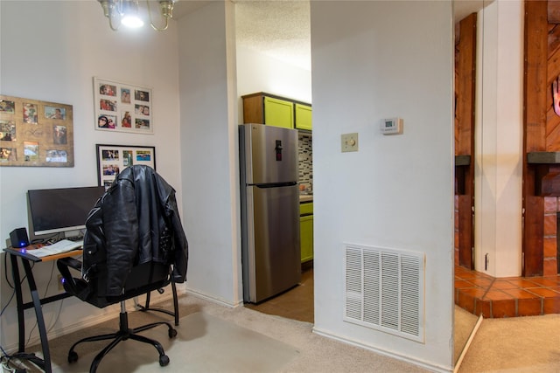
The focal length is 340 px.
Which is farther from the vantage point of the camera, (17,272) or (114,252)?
(17,272)

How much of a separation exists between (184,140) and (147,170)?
4.58ft

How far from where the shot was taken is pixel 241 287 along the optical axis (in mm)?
3082

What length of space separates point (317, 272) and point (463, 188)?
1.14 meters

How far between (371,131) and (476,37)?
1.00 meters

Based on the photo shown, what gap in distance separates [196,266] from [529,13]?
145 inches

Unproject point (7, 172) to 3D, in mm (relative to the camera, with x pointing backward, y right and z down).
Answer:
(-2297, -1836, -94)

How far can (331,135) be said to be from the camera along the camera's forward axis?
7.77ft

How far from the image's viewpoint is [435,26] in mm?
1909

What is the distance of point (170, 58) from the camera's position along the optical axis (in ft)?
10.9

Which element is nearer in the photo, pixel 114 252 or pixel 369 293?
pixel 114 252

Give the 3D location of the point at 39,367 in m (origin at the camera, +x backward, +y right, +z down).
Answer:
(-2.06, -1.45, 1.09)

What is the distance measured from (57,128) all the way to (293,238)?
2251 millimetres

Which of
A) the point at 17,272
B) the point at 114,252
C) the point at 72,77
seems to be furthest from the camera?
the point at 72,77

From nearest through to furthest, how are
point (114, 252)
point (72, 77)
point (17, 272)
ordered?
point (114, 252) < point (17, 272) < point (72, 77)

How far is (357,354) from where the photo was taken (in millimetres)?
2188

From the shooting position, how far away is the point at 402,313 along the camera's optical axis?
208cm

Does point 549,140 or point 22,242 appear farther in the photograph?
point 549,140

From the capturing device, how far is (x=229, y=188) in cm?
301

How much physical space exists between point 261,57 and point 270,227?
224cm

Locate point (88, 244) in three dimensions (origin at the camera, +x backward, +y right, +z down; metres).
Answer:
(-1.83, -1.02, 0.31)

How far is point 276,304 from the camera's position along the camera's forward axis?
3084 mm

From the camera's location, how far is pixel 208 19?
3.08 meters
